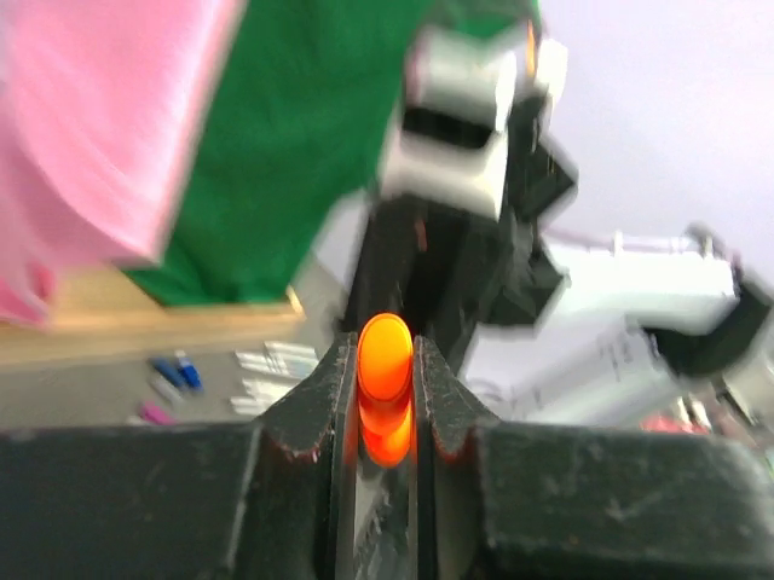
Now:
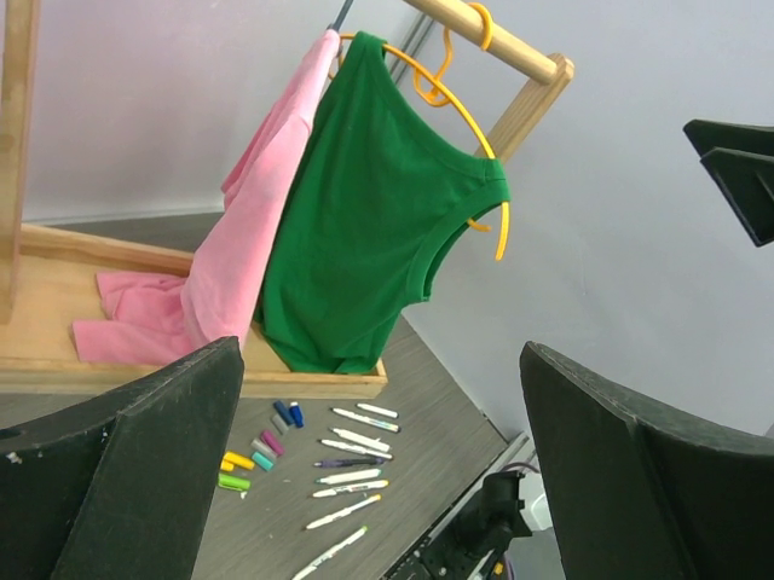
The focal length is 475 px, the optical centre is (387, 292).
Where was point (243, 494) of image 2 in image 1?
hidden
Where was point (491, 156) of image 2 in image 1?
out of view
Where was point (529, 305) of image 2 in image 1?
hidden
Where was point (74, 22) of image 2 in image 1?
out of view
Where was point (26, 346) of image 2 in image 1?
out of view
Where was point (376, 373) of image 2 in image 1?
[287, 300]
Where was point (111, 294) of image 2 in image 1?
out of view
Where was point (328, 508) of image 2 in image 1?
hidden
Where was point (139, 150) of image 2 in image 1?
out of view
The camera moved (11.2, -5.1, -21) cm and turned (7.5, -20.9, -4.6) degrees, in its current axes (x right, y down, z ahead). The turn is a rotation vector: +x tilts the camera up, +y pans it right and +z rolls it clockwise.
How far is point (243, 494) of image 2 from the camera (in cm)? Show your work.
In image 1: hidden, so can't triangulate
Depth by eye ≈ 61.4 cm
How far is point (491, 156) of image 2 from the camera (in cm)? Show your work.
In image 1: out of view, so can't triangulate
Depth by eye ≈ 52.5 cm
